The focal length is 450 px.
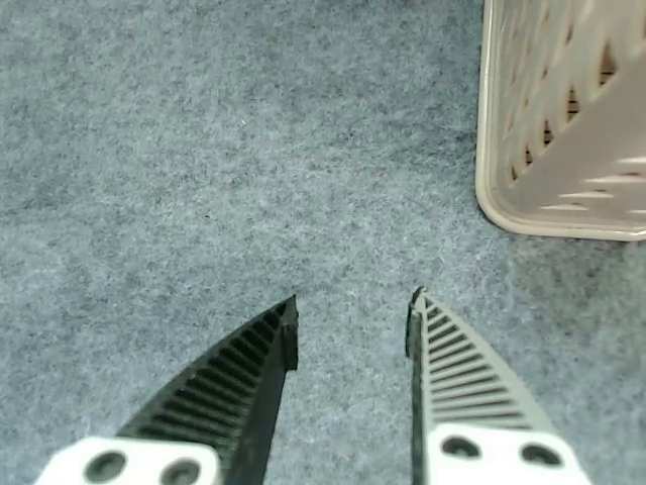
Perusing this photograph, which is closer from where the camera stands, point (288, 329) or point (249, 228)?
point (288, 329)

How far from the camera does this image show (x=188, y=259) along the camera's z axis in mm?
189

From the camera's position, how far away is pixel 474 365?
93 millimetres

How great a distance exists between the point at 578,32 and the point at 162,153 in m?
0.16

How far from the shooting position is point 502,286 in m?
0.17

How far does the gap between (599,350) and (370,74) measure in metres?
0.14

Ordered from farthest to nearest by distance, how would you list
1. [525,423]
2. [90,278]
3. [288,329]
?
[90,278] > [288,329] > [525,423]

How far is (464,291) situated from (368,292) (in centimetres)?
3.6

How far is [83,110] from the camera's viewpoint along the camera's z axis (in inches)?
8.10

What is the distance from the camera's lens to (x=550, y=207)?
0.15 meters

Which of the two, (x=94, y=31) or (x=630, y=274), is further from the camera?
(x=94, y=31)

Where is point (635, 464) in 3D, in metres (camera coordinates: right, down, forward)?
(0.110, 0.078, 0.158)

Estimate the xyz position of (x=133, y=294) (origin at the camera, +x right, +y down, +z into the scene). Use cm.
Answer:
(-7.8, 2.2, 18.9)

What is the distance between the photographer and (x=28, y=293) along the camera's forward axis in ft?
0.64

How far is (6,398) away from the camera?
0.618 ft

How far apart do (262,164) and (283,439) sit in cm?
10.9

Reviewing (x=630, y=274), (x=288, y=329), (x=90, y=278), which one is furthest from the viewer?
(x=90, y=278)

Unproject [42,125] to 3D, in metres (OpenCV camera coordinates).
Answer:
(-0.126, -0.052, 0.207)

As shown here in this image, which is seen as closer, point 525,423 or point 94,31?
point 525,423

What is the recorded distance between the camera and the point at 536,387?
0.17 m

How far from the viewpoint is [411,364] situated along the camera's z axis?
169mm

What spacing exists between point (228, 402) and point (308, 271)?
0.304 ft

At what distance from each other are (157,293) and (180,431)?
0.371 ft
